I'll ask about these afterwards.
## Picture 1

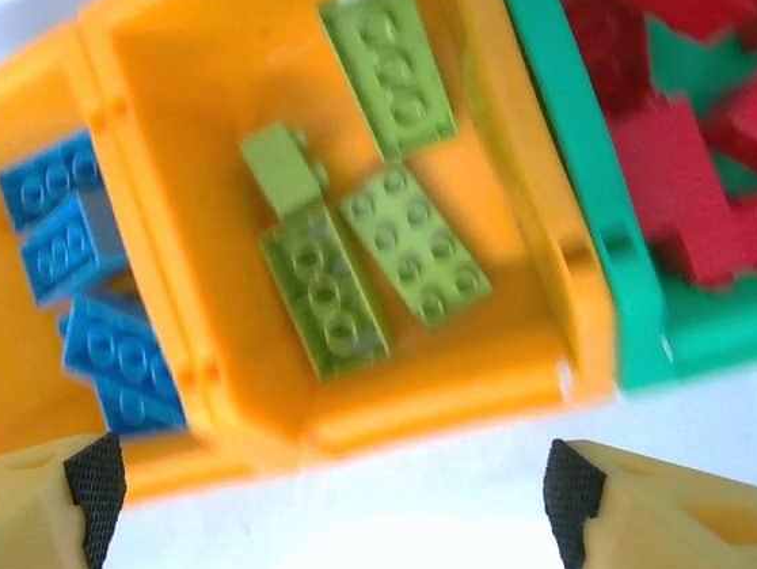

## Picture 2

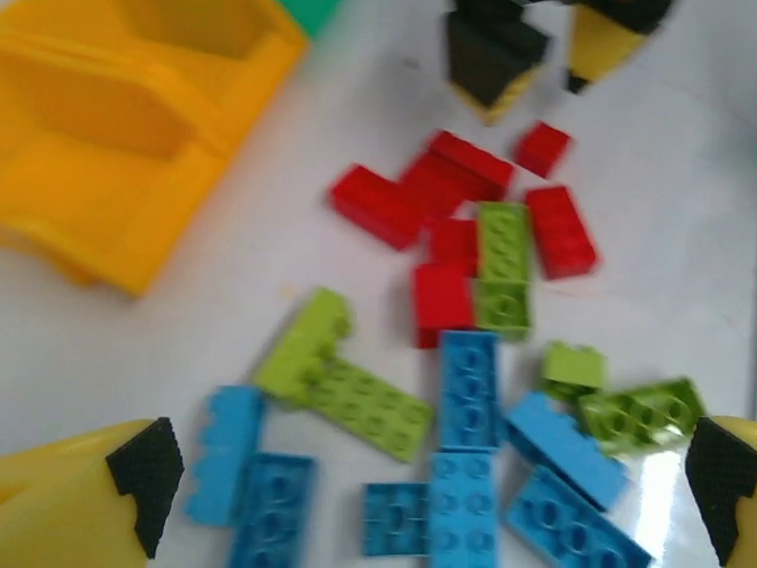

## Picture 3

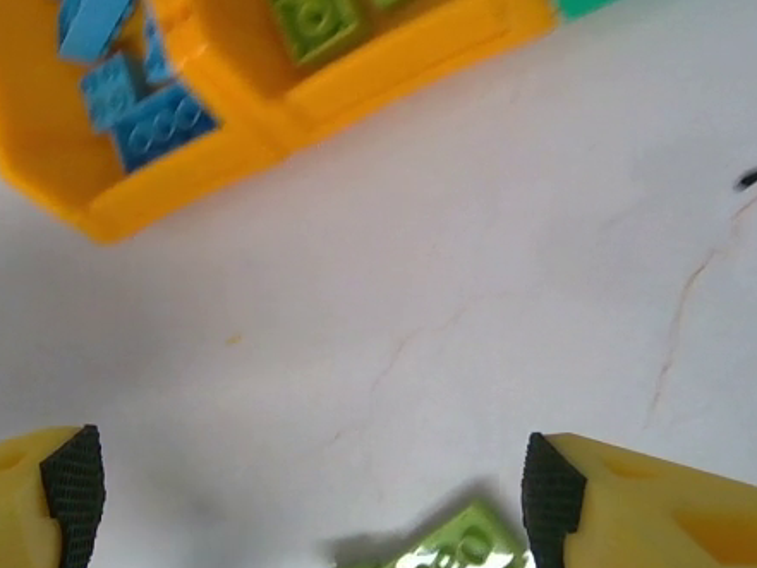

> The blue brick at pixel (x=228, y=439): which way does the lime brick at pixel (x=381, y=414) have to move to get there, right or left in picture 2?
Left.
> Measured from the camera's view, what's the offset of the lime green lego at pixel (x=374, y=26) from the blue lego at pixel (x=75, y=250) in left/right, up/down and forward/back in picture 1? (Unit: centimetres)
Right by 12.5 cm, up by 7.8 cm and back by 3.9 cm.
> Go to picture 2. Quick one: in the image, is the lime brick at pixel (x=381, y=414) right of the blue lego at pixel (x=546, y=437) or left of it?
Left.
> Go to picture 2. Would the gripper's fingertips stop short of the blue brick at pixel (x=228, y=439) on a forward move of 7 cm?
Yes.
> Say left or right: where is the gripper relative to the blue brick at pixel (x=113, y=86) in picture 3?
Right.
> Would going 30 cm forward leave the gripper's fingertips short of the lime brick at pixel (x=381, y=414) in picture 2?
No.
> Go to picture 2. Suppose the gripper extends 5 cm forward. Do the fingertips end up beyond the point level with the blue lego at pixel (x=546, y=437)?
No.
